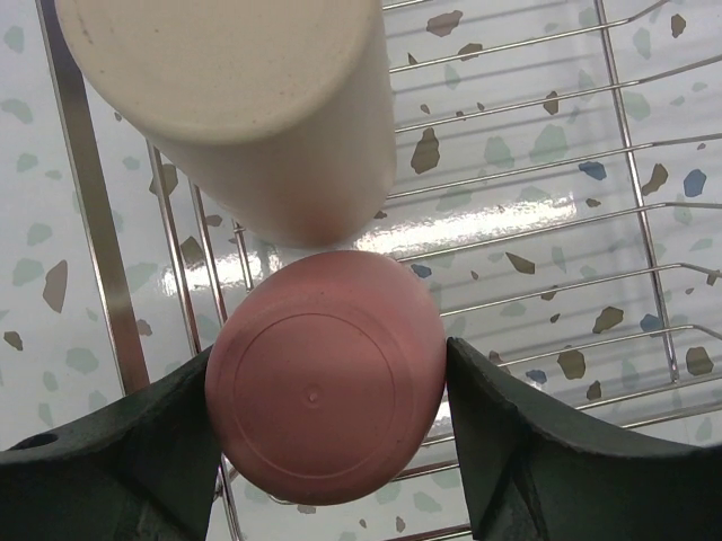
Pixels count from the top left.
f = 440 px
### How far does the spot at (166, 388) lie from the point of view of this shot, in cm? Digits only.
10.0

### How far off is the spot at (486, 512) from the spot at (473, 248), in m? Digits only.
0.152

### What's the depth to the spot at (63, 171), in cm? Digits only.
23.1

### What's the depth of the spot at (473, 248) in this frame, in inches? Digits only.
9.3

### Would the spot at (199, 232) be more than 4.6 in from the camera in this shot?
Yes

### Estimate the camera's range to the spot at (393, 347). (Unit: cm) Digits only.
10.0

